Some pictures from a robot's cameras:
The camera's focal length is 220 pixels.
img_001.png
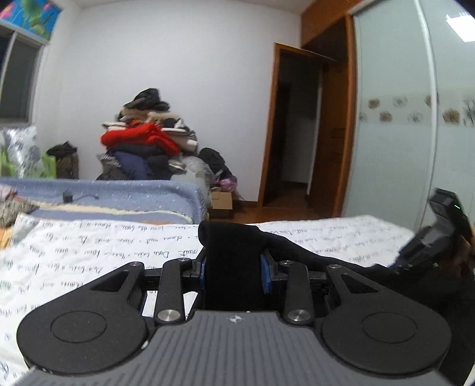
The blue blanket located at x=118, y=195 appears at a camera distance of 0.97 m.
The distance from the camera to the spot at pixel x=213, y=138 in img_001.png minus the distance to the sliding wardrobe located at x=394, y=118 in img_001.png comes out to 1.39 m.
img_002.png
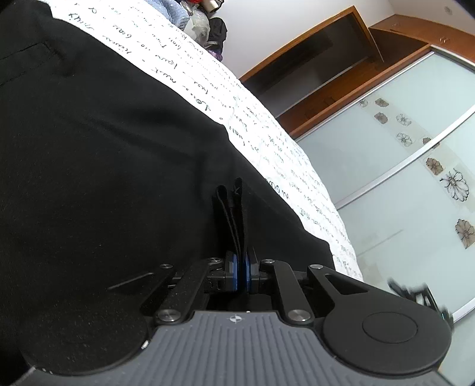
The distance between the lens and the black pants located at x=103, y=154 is 0.10 m.
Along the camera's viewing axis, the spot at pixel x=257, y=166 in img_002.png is 0.31 m out.
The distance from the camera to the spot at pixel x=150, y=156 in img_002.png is 0.14 m.
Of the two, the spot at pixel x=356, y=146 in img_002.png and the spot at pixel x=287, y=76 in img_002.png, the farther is the spot at pixel x=287, y=76 in img_002.png.
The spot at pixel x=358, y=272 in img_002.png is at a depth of 0.56 m.
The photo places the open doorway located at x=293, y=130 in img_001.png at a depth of 3.64 m.
